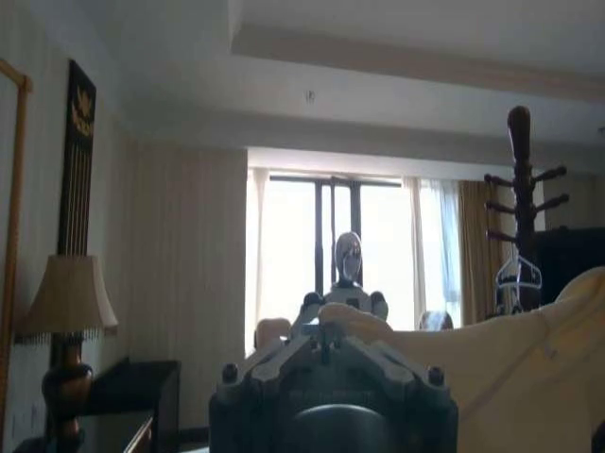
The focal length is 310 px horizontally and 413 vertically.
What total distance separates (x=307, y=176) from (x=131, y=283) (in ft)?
8.705

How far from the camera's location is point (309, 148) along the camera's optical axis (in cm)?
341.4

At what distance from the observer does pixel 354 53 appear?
8.296ft

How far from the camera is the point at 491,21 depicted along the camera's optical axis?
2.293 meters

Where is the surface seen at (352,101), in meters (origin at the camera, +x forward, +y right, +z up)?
(3.012, 0.444, 0.948)

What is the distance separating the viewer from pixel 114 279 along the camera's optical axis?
2.694 m

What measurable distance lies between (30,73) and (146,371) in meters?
1.895

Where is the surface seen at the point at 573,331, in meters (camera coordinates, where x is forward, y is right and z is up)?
(0.297, 0.259, -0.074)

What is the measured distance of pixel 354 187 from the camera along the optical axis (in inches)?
193.77

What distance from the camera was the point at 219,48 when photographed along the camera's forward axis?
7.436ft

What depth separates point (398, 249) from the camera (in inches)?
193.04

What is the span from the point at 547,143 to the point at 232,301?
424.3cm

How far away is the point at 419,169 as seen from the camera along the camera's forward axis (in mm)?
4020

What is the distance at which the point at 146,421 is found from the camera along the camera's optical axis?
6.160 feet

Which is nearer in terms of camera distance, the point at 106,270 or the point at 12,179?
the point at 12,179

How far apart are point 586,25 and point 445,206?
282.7cm

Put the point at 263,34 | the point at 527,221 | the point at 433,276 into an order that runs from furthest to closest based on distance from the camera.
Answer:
the point at 433,276 > the point at 263,34 > the point at 527,221

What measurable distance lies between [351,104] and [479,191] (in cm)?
310.6

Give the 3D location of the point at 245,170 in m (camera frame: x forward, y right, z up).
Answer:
(3.402, -0.681, 0.497)

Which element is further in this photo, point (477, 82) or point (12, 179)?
point (477, 82)

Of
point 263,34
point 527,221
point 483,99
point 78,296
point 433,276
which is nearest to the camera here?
point 527,221

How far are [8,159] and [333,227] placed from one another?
144.15 inches

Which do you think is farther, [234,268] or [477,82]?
[234,268]
